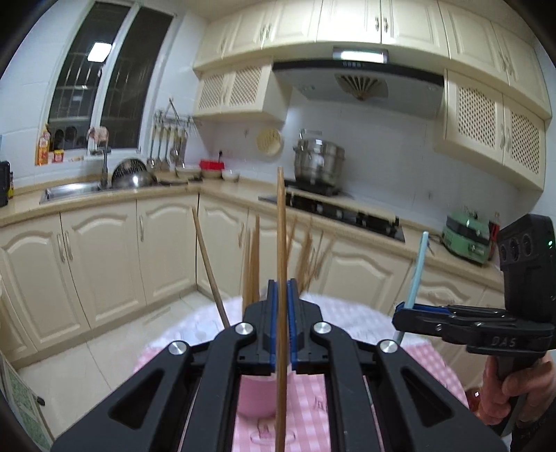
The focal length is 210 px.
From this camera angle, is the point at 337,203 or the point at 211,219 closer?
the point at 337,203

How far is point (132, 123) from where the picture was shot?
1197mm

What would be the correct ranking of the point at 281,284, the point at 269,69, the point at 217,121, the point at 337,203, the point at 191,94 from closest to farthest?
the point at 281,284, the point at 337,203, the point at 269,69, the point at 191,94, the point at 217,121

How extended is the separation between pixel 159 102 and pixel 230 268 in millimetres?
1387

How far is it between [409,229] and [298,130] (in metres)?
1.03

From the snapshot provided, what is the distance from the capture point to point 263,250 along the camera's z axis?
1097 mm

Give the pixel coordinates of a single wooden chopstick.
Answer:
[280, 223]

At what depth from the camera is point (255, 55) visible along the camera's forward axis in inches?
42.79

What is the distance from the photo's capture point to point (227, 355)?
0.07 meters

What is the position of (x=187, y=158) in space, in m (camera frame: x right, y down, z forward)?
(-0.818, -0.661, 1.694)

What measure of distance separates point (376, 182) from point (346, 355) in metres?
1.40

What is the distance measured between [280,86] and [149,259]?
1.43 meters

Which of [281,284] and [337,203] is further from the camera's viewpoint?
[337,203]

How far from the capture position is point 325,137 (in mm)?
1372

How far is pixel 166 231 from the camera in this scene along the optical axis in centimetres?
112.9

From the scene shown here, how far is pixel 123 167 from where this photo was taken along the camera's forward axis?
40.15 inches

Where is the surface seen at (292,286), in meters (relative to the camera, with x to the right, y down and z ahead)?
(0.006, 0.029, 0.113)

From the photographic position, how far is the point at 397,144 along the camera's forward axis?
3.737ft

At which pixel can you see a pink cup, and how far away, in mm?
(255, 396), 178 mm
